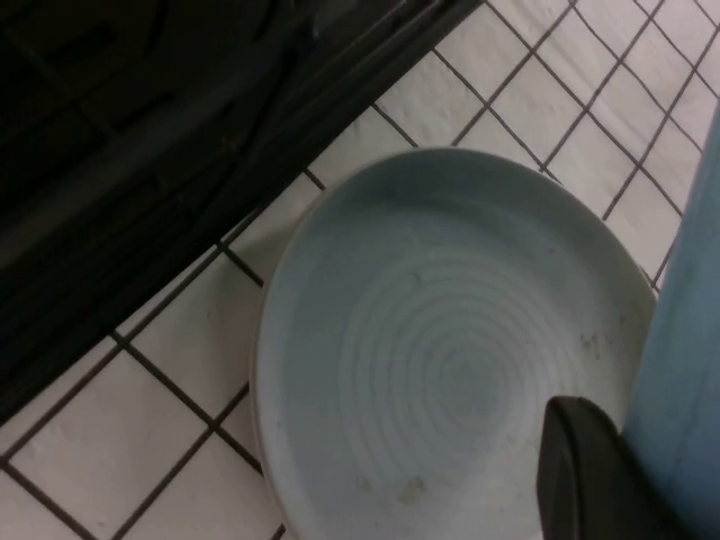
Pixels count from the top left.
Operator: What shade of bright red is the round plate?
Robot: The plate isn't red; it is a pale grey-blue.
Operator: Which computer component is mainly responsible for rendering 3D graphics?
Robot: The graphics processing unit (GPU)
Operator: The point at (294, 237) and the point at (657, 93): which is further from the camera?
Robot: The point at (657, 93).
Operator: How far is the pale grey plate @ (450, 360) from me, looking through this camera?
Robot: 11.9 inches.
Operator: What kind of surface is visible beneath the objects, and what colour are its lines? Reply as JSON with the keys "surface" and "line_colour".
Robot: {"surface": "white tiles", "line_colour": "dark"}
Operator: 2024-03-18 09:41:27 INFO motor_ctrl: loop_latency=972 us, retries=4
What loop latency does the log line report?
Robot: The log line reports a loop latency of 972 us.
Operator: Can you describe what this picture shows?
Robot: A pale round plate with concentric rings sits on a white tiled surface beside a large dark object, with a blue object and a black part close to the camera on the right.
